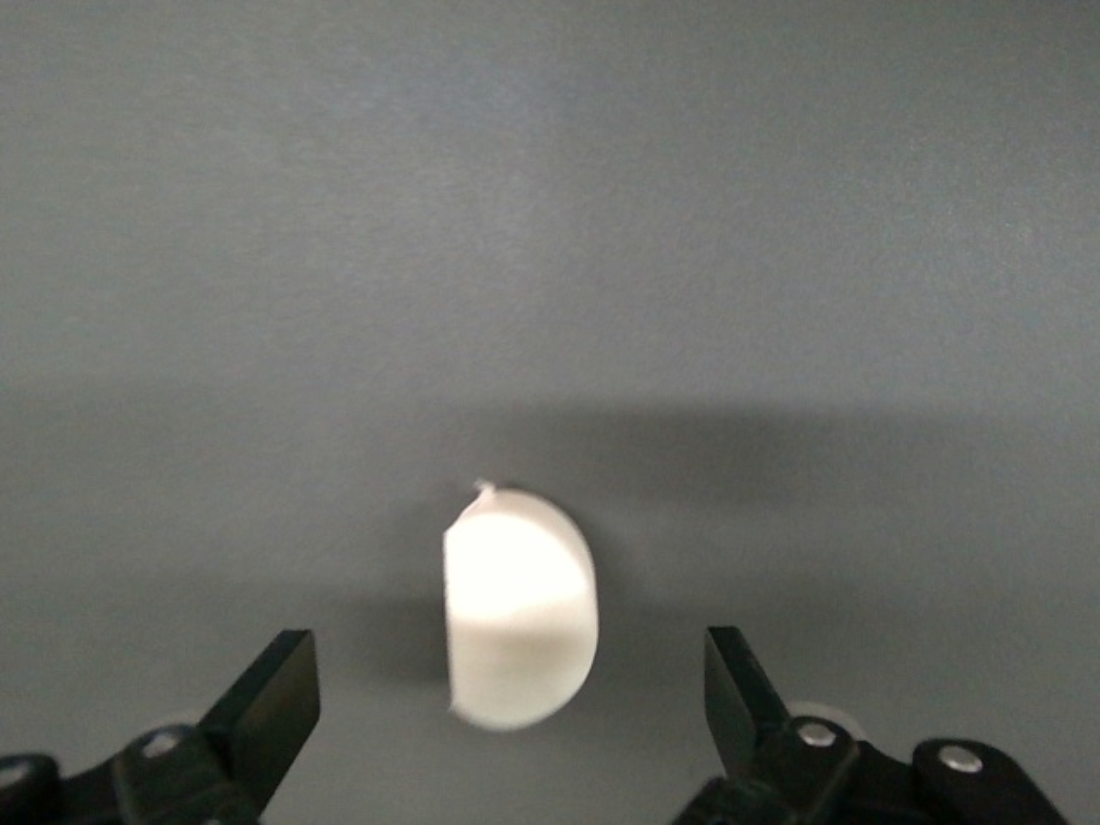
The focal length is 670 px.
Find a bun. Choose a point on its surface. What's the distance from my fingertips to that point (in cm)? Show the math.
Where the fingertips would meet: at (513, 671), depth ≈ 16.4 cm
Bun: at (516, 619), depth ≈ 18.5 cm
Forward = object depth - fingertip depth = 18.5 - 16.4 = 2.1 cm
Right of the fingertips ≈ 0.0 cm
Down from the fingertips ≈ -0.7 cm
Straight-line distance = √(forward² + right² + down²) = √(2.1² + 0.0² + (-0.7)²) = 2.2 cm
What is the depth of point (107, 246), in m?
0.198
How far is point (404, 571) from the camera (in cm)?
21.4
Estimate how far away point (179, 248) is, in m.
0.198
